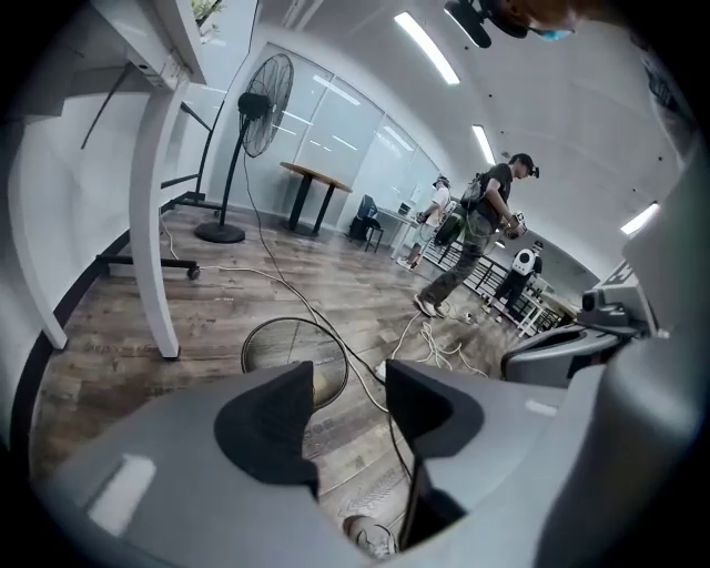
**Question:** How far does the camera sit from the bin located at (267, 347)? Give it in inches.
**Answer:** 17.3 in.

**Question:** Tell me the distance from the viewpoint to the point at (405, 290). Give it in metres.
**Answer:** 1.818 m.

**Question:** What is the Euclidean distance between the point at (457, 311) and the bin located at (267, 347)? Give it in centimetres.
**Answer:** 227.0 cm.

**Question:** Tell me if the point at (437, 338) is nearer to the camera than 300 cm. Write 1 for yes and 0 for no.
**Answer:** 1

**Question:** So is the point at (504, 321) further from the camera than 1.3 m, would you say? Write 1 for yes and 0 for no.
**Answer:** 1

